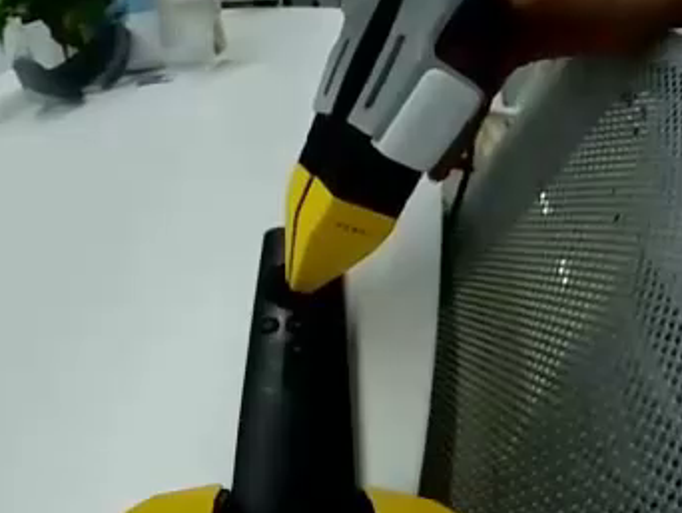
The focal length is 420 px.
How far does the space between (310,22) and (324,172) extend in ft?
3.165

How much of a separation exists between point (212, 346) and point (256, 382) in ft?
0.120

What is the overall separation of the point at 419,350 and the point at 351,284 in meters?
0.050

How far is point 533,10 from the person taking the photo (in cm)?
11.2

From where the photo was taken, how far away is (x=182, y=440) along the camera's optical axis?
13.6 centimetres

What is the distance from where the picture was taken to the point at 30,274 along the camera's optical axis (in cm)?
19.8

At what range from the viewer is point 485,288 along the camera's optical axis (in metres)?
0.188

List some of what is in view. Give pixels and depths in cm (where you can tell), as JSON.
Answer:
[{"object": "clear jar", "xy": [190, 18]}, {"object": "long black remote", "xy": [286, 412], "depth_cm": 13.4}]

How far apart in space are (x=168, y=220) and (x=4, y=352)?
0.126 m

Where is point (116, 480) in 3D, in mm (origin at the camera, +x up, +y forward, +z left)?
(-80, 120, 79)

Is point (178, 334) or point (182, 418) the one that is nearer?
point (182, 418)

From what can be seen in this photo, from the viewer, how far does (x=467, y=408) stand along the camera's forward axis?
0.158m

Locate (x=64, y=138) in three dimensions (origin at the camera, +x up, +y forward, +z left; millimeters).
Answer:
(126, 356, 281)

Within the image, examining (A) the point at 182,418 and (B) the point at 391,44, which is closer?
(B) the point at 391,44

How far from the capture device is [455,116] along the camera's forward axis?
115 millimetres

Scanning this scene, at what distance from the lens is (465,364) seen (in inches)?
6.91

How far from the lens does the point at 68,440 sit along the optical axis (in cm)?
12.8

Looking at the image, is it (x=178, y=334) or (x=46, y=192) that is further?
(x=46, y=192)
